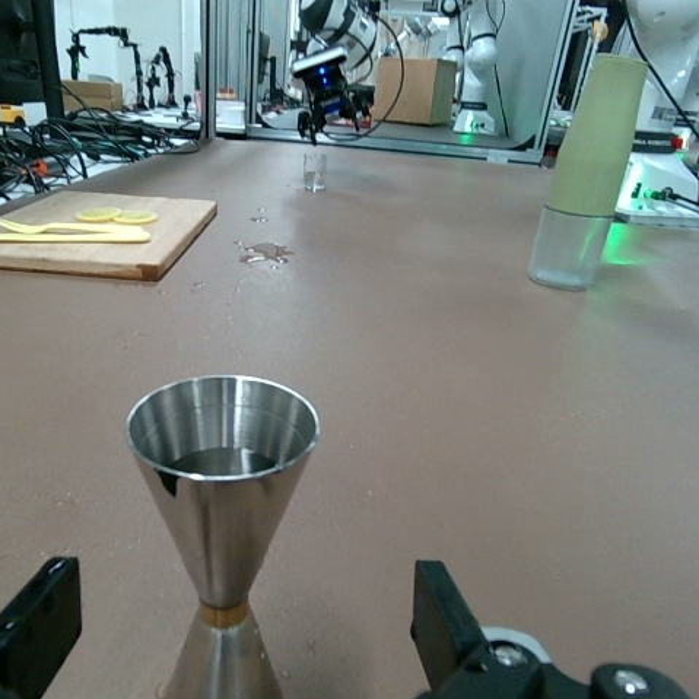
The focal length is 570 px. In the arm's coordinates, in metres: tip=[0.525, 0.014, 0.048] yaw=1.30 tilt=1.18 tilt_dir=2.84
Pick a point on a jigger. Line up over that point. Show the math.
Jigger: pixel (224, 445)
Going straight down, the gripper lands at: (249, 610)
Gap right in the image ~ -0.008 m
Gap up in the image ~ 0.014 m
Image right, in the arm's axes = (cos(yaw), sin(yaw)) = (cos(1.30), sin(1.30)) = (0.267, 0.964)
Image up, in the arm's axes = (-sin(yaw), cos(yaw)) = (-0.964, 0.267)
Move = gap right * image right + gap up * image up = -0.008 * (0.267, 0.964) + 0.014 * (-0.964, 0.267) = (-0.016, -0.004) m
Target = tip + move = (0.525, 0.014) + (-0.016, -0.004) = (0.509, 0.010) m
Length of the move = sqrt((-0.016)**2 + (-0.004)**2) = 0.016 m
Lined up before moving (within 0.02 m)? 0.016 < 0.02, so yes
